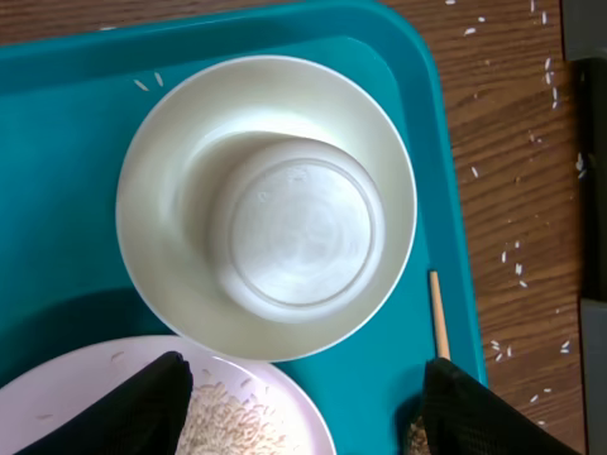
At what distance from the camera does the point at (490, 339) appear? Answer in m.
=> 0.259
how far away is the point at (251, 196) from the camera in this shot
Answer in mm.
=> 116
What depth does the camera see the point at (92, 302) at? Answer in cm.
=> 19.1
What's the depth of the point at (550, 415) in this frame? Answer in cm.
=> 28.2
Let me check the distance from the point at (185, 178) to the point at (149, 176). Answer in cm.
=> 1.3
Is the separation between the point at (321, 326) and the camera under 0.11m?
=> No
